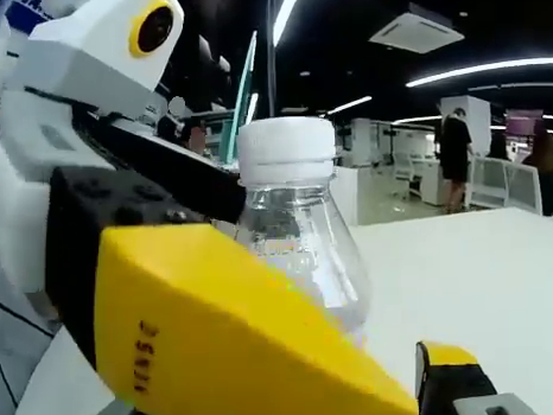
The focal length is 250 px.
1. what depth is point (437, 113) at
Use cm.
421.3 centimetres.
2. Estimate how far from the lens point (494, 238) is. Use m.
0.369 metres from the camera.
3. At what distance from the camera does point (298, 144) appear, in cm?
About 7.4 centimetres from the camera.
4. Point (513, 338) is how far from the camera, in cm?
Somewhere near 13.5 centimetres.
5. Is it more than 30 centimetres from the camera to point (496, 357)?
No.
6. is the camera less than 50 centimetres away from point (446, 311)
Yes.
